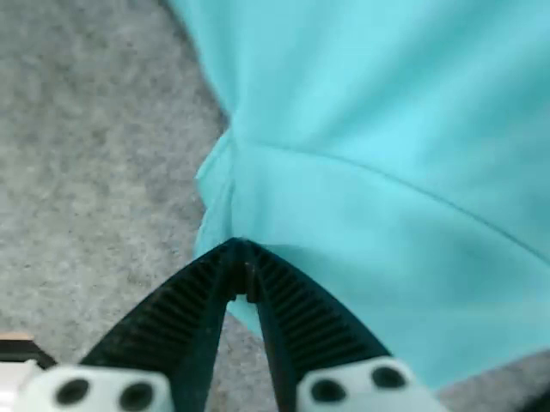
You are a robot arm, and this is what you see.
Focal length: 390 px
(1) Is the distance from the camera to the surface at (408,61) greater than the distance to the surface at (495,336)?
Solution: No.
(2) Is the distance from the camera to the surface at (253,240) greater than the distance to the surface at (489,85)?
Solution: Yes.
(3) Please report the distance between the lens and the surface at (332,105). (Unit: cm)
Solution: 10.9 cm.
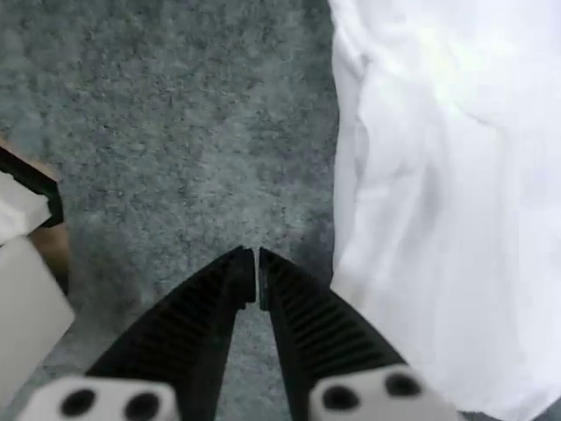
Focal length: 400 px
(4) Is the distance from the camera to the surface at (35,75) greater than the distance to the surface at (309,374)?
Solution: Yes.
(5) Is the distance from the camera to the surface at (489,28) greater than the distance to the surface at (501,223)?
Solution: No.
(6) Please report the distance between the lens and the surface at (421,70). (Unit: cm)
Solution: 12.4 cm.
